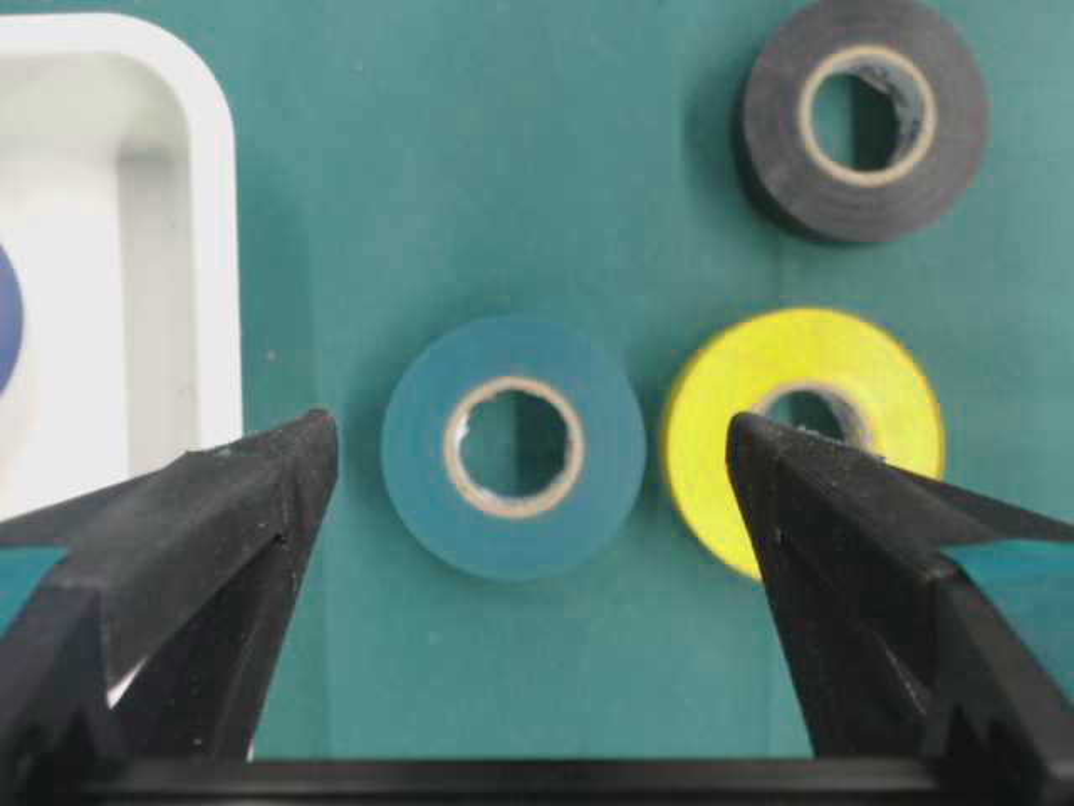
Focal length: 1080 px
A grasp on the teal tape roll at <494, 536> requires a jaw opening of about 7 centimetres.
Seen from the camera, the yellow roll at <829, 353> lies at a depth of 30 centimetres.
